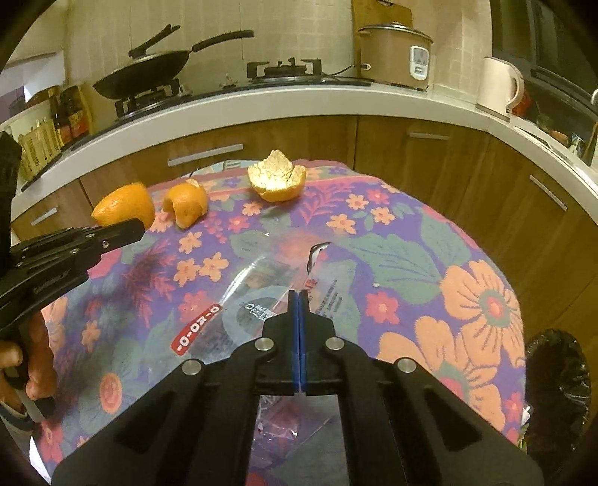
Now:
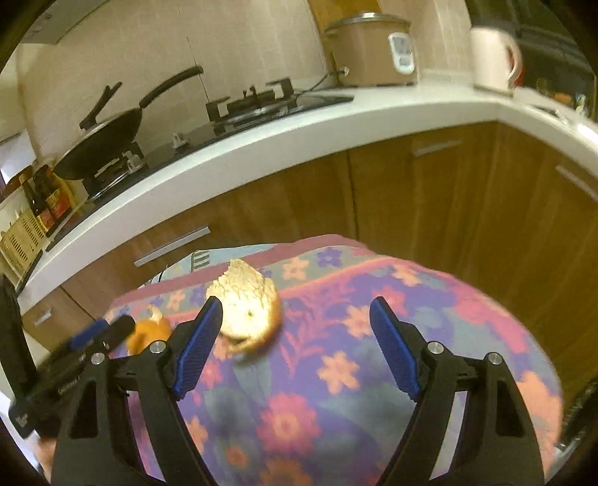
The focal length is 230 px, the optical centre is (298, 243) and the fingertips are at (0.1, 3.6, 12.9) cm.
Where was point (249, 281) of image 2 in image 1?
[281, 169]
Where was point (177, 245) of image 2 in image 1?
[211, 154]
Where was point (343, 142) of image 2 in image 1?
[357, 109]
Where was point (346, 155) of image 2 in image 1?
[357, 119]
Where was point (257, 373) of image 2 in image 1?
[279, 221]
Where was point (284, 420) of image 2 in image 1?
[298, 247]
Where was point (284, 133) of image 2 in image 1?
[316, 90]
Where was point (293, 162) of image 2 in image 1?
[318, 112]
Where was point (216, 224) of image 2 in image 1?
[247, 144]
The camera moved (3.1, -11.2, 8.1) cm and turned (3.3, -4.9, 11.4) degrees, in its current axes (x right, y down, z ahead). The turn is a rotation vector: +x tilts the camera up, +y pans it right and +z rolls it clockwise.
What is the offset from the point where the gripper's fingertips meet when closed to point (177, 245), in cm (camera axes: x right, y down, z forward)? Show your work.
In image 1: (211, 154)
Lens distortion: too large to triangulate
Depth by eye ≈ 31.4 cm
Right of the camera ≈ -18.2 cm
Down from the camera ≈ 0.4 cm
Offset = (right, down, depth) − fingertips = (-18.2, 0.4, 31.4) − (0.1, 3.6, 12.9) = (-18.3, -3.2, 18.5) cm
Between the fingers? no
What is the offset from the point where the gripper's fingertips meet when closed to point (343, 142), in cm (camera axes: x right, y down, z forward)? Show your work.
In image 1: (357, 109)
Lens distortion: too large to triangulate
Depth by eye ≈ 30.1 cm
Right of the camera ≈ 6.4 cm
Down from the camera ≈ -14.2 cm
Offset = (right, down, depth) − fingertips = (6.4, -14.2, 30.1) − (0.1, 3.6, 12.9) = (6.3, -17.8, 17.2) cm
Between the fingers? no
